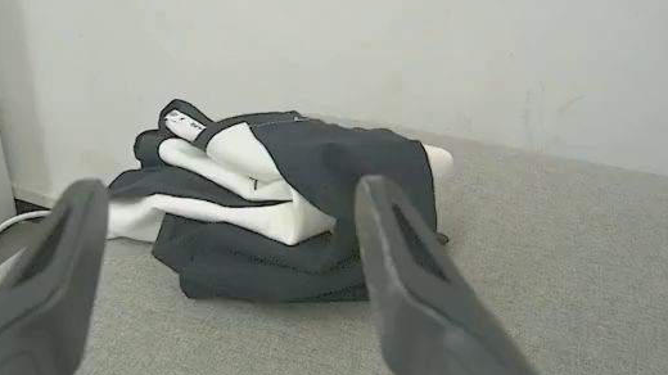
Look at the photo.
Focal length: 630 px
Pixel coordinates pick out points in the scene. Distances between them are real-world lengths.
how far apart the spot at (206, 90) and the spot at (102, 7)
Estimated: 19.3 centimetres.
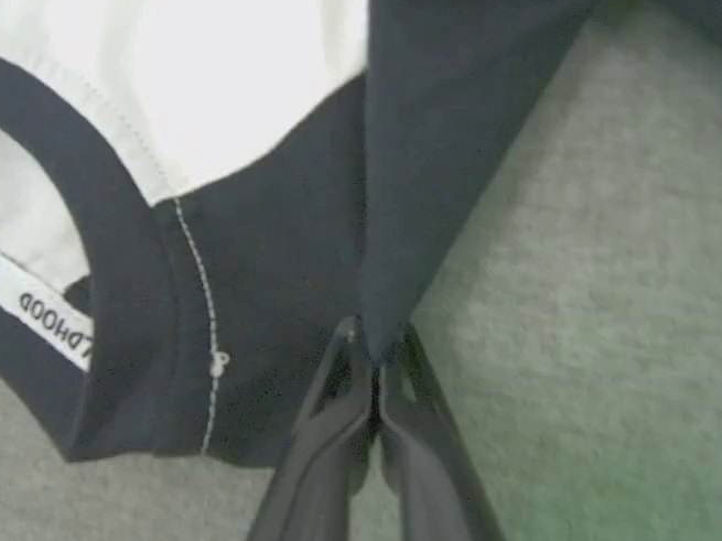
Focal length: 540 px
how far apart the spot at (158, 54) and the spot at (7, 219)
Estimated: 5.0 centimetres.
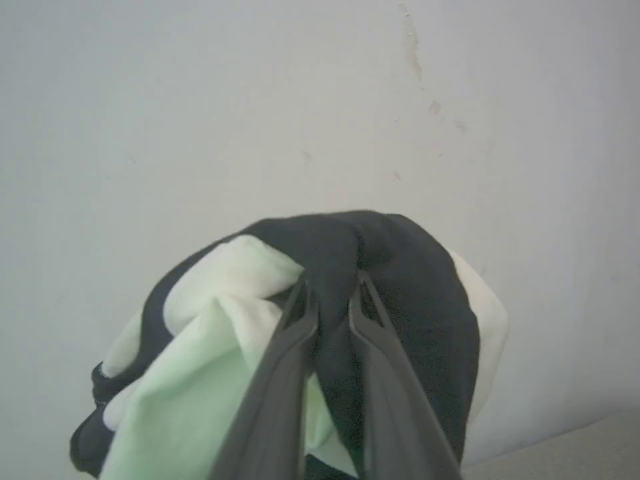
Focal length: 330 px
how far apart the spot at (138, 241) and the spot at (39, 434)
Estimated: 29.8 centimetres.
